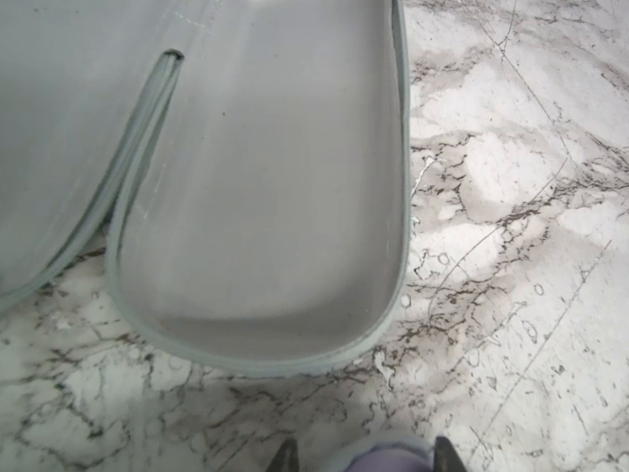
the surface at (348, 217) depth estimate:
4.9 inches
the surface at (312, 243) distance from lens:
4.6 inches
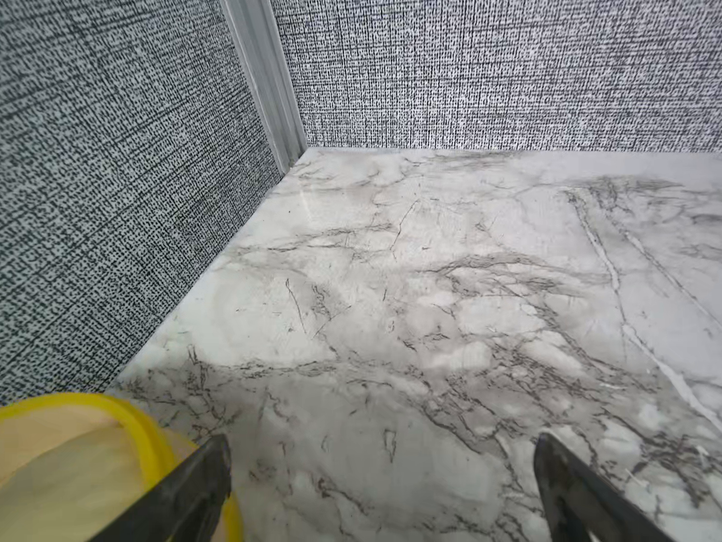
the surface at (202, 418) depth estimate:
7.6 inches
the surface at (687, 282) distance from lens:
8.2 inches
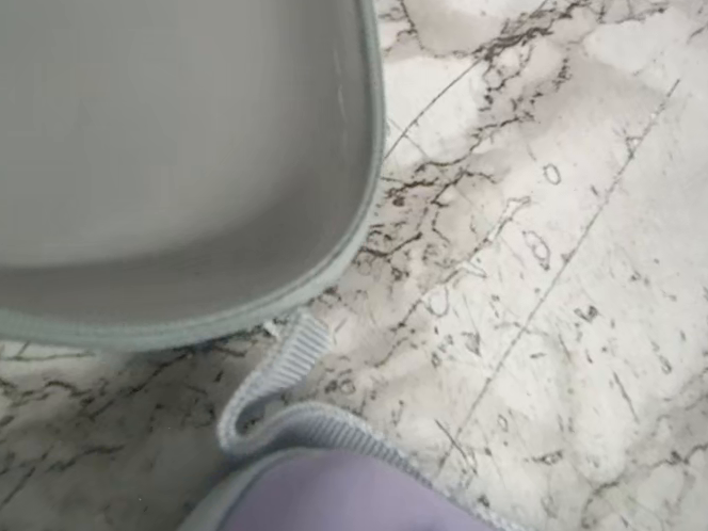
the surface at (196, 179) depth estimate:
4.8 inches
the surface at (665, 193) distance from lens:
7.8 inches
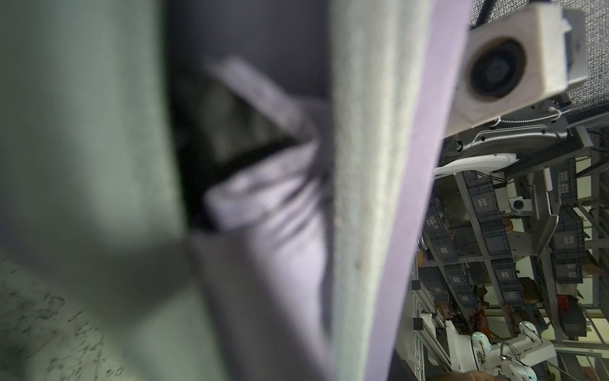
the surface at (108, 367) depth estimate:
5.7 inches
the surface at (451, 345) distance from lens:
27.1 inches
